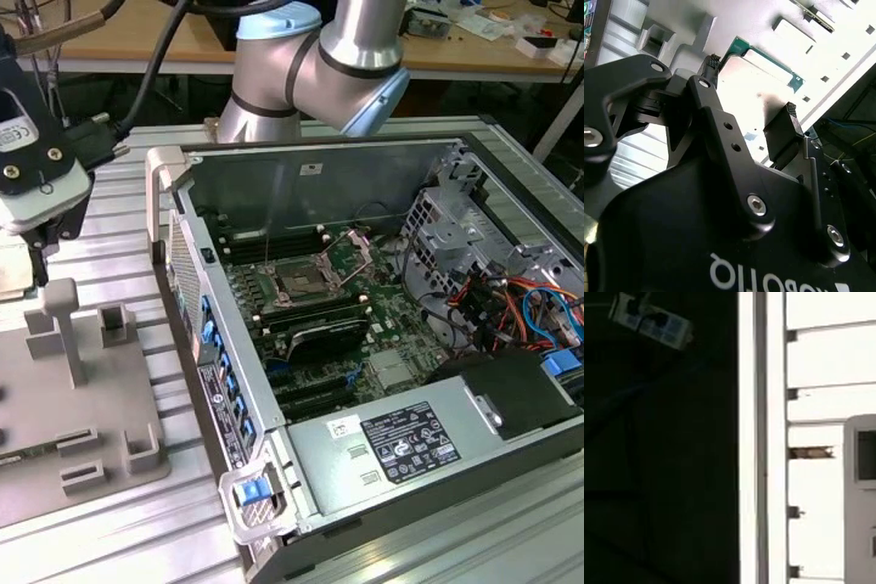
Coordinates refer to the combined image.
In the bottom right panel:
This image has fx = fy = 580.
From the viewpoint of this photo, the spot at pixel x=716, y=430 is 128 cm away.
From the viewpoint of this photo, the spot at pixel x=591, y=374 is 146 cm away.
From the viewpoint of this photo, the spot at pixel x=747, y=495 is 39 cm away.
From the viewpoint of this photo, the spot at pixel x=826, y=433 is 37 cm away.
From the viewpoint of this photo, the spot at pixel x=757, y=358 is 39 cm away.
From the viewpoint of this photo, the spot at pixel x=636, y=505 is 137 cm away.
